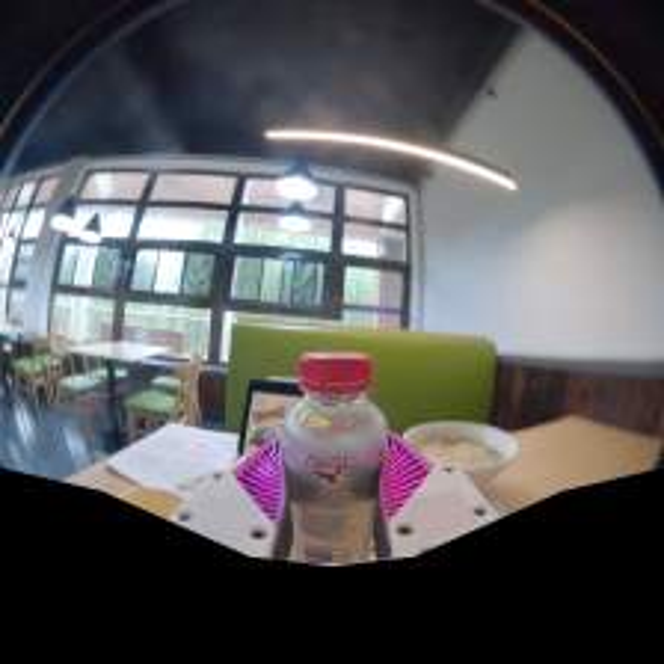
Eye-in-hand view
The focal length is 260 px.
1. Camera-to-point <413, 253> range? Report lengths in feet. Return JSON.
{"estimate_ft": 9.6}
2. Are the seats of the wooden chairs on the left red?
No, the chair seats are green.
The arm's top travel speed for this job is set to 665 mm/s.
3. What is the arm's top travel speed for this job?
The arm's top travel speed is 665 mm/s.
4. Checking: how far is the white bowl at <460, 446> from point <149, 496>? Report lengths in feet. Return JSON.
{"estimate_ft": 1.6}
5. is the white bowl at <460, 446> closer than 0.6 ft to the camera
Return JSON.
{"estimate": false}
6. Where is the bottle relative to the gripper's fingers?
The bottle is between the gripper's two fingers.
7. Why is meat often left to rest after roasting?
Resting helps the meat keep its juices when it is cut.
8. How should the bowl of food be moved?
Keep it level and move slowly.
